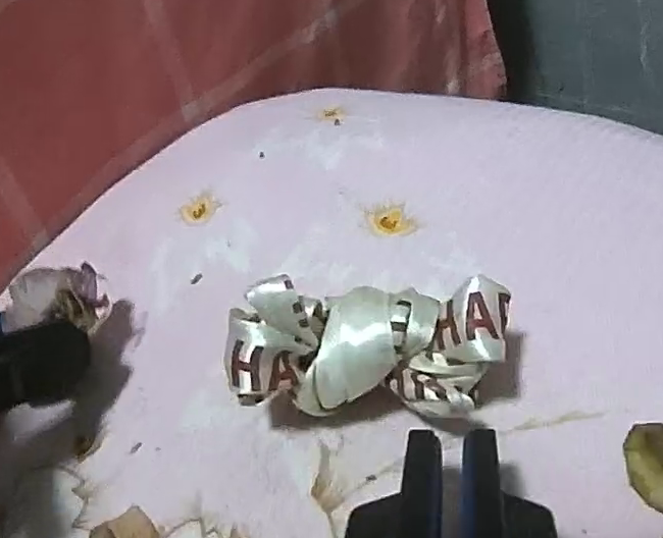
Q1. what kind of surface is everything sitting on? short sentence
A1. It's a pale pink surface with yellow-brown spots and worn patches.

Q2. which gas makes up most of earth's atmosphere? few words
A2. Nitrogen, about 78%

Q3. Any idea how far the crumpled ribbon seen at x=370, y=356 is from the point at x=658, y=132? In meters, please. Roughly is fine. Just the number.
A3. 0.55

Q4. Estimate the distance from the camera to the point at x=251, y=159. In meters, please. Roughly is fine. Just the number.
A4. 0.22

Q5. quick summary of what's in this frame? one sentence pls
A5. A shiny whitish ribbon with dark red lettering lies knotted on a pale pink, marked surface, with dark gripper fingers at the bottom edge and some dried-looking bits around it.

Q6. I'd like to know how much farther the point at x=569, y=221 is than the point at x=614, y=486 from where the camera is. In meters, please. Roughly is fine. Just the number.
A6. 0.05

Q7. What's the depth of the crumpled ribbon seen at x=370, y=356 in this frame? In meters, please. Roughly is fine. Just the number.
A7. 0.13

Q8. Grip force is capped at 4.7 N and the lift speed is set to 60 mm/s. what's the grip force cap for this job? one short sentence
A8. The grip force is capped at 4.7 N.

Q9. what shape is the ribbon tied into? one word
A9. Bow

